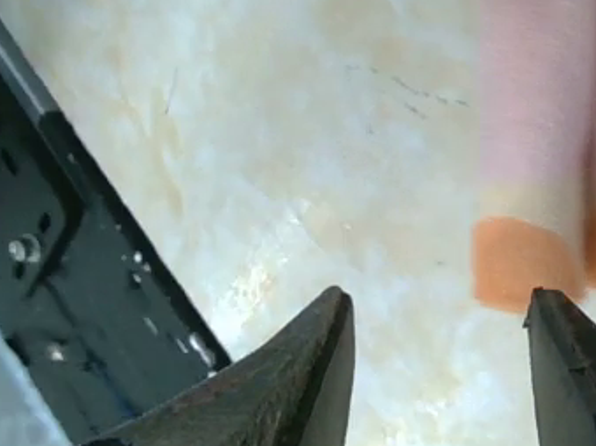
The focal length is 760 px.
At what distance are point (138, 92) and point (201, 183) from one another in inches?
1.89

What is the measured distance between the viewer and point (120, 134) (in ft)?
1.102

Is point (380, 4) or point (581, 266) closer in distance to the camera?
point (581, 266)

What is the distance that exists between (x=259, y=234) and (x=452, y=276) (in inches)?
3.27

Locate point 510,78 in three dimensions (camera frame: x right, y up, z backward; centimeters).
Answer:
(5.5, 3.8, -19.1)

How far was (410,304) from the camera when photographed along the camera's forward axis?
250 millimetres

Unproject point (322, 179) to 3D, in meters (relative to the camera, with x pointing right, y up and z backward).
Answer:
(0.009, 0.015, -0.265)

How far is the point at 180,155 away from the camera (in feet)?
1.025

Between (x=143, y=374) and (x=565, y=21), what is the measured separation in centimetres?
24.7

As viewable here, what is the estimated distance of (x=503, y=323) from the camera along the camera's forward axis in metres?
0.227

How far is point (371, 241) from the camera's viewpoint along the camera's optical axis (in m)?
0.256

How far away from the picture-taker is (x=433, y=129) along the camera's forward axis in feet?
0.755

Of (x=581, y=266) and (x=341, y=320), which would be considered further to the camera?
(x=581, y=266)

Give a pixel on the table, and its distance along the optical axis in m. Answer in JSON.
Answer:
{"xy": [387, 157], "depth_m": 0.244}

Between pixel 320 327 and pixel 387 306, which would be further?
pixel 387 306

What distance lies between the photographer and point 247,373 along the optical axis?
10.3cm

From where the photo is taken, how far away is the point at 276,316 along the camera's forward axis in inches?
11.56

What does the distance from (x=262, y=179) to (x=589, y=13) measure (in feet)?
0.463
